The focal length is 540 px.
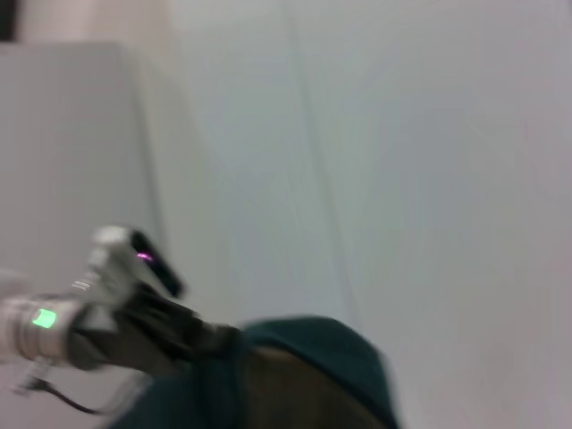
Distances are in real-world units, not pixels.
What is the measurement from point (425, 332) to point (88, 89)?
1200 mm

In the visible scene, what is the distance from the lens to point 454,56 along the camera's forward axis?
20.10 inches

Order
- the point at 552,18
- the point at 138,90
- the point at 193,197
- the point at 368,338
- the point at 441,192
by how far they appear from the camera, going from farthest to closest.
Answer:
1. the point at 138,90
2. the point at 193,197
3. the point at 368,338
4. the point at 441,192
5. the point at 552,18

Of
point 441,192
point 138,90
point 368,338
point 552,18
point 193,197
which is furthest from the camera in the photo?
point 138,90

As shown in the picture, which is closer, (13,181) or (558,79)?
(558,79)

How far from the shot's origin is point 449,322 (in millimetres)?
566

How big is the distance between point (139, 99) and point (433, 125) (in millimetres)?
984

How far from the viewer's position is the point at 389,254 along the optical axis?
62.3 cm

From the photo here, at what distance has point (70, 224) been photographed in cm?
137.4

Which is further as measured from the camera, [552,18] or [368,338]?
[368,338]

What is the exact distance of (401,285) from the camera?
2.015ft

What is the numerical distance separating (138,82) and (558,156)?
1118 millimetres

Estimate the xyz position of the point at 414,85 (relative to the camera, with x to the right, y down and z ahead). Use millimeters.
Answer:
(125, -135, 556)

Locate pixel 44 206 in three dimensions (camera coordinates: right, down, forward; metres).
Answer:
(-0.619, -0.025, 1.364)

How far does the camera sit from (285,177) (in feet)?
2.555

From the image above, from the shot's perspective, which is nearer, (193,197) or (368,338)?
(368,338)

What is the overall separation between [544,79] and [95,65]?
1.305 meters

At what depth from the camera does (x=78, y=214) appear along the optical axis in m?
1.386

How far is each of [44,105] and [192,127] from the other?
2.058ft

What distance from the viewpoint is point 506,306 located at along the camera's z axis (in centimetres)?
50.6

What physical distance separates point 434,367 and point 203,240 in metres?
0.569

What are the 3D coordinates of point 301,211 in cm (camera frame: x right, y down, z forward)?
(1.4, -0.8, 75.6)

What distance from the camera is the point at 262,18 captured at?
77.2 centimetres
